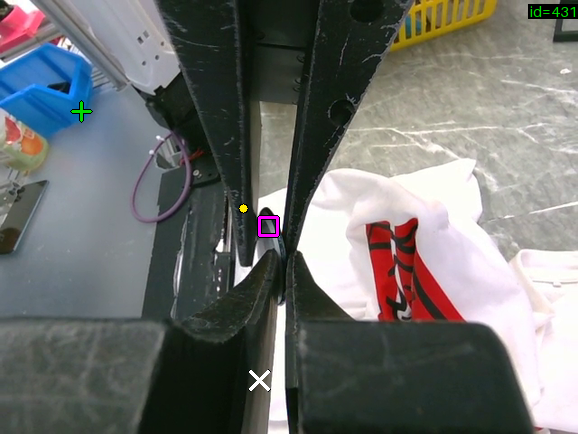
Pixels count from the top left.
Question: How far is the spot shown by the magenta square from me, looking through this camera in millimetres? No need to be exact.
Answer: Measured from the camera, the spot shown by the magenta square is 148mm away.

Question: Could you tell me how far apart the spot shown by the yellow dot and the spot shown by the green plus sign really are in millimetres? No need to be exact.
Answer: Between the spot shown by the yellow dot and the spot shown by the green plus sign, the distance is 816mm.

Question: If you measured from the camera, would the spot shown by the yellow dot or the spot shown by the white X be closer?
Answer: Of the two, the spot shown by the yellow dot and the spot shown by the white X, the one nearest the camera is the spot shown by the white X.

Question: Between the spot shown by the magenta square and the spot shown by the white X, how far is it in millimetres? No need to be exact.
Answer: Between the spot shown by the white X and the spot shown by the magenta square, the distance is 79mm.

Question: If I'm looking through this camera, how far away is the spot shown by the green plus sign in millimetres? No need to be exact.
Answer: The camera's distance to the spot shown by the green plus sign comes out to 777mm.

